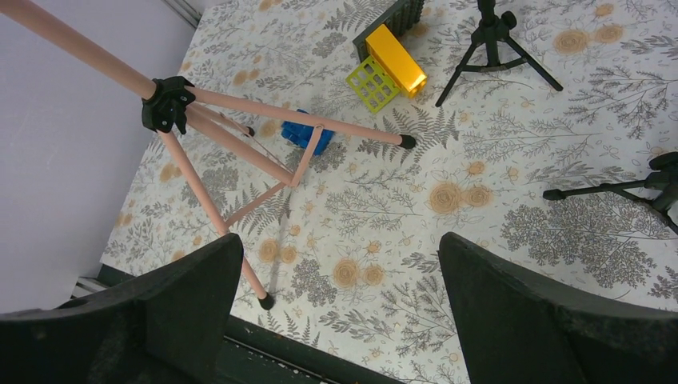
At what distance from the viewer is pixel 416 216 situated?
0.47 meters

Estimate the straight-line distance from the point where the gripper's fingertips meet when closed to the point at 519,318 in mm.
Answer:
81

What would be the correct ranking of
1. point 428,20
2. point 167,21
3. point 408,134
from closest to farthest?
point 408,134 < point 428,20 < point 167,21

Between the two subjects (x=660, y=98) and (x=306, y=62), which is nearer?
(x=660, y=98)

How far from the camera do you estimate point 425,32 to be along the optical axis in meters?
0.57

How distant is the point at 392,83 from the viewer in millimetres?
534

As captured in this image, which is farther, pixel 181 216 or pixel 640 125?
pixel 181 216

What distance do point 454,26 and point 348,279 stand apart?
1.402ft

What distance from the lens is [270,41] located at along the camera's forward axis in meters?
0.75

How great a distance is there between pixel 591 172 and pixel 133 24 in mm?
990

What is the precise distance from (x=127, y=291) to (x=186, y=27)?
1.07 metres

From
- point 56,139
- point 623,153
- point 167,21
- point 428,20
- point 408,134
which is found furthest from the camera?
point 167,21

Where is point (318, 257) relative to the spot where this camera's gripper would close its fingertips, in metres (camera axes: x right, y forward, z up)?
(-0.035, 0.370, -0.074)

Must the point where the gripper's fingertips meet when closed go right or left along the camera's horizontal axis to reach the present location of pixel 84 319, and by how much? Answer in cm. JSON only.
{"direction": "left", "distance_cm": 4.4}

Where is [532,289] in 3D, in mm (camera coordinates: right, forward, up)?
(45, 82, -22)

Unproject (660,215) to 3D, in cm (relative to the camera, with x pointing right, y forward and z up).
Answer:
(32.6, 35.0, -2.0)

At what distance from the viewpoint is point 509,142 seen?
44.7 centimetres

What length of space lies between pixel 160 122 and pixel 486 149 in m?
0.39

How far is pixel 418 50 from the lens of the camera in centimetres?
56.2

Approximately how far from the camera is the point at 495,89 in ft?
1.57

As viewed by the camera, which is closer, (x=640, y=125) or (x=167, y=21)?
(x=640, y=125)

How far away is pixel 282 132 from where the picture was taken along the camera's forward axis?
609 mm

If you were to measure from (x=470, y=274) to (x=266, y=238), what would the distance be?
496 millimetres

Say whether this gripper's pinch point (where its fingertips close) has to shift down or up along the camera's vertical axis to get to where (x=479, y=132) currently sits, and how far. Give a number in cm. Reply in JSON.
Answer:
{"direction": "up", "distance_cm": 10.5}

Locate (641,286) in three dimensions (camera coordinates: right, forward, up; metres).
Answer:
(0.299, 0.341, -0.091)

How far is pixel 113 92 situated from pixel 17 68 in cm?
17.0

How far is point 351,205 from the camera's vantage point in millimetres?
523
